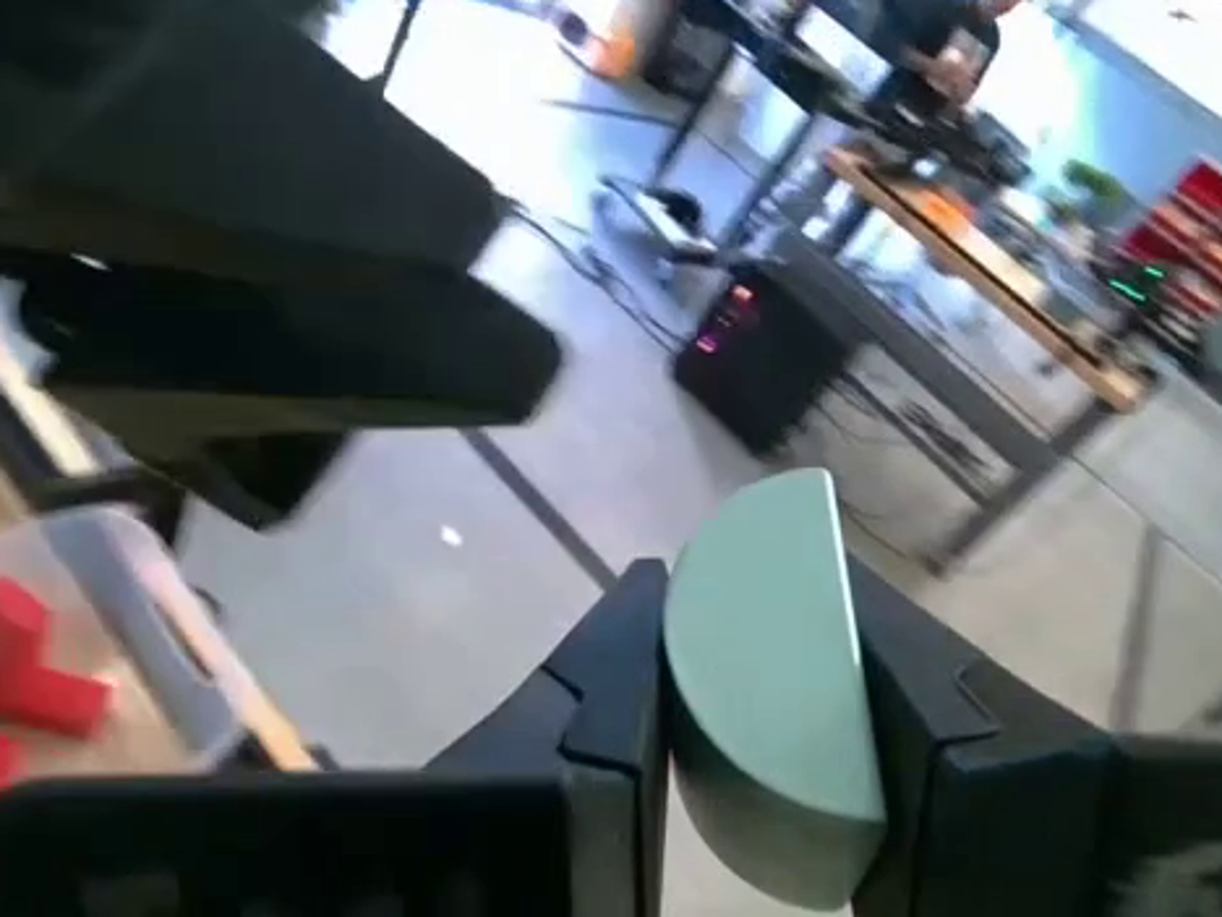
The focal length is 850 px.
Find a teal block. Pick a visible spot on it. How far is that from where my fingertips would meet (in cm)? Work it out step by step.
Where the fingertips would meet: pixel (732, 594), depth ≈ 10.9 cm
Teal block: pixel (771, 628), depth ≈ 8.2 cm
Ahead = object depth - fingertip depth = 8.2 - 10.9 = -2.7 cm
Right of the fingertips ≈ 0.1 cm
Down from the fingertips ≈ -0.1 cm
Straight-line distance = √(ahead² + right² + down²) = √((-2.7)² + 0.1² + (-0.1)²) = 2.7 cm
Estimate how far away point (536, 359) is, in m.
0.100
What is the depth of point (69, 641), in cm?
43.7
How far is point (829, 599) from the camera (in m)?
0.084
